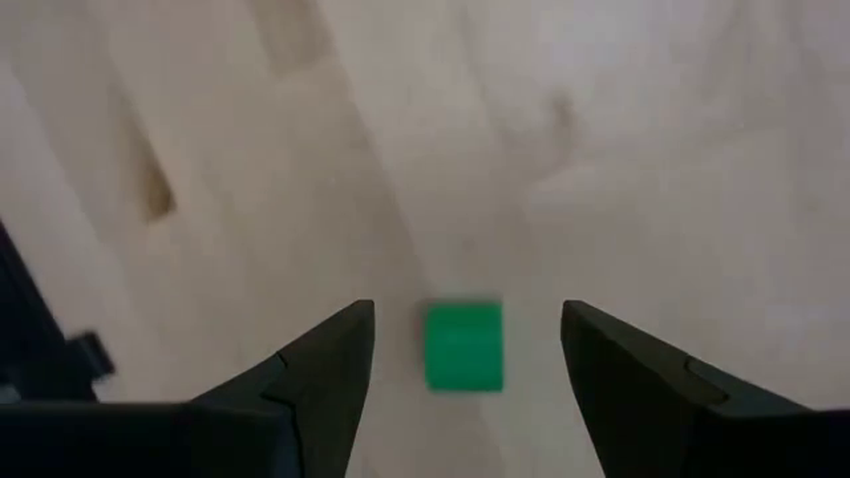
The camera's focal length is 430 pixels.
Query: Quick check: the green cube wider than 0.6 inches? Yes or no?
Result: Yes
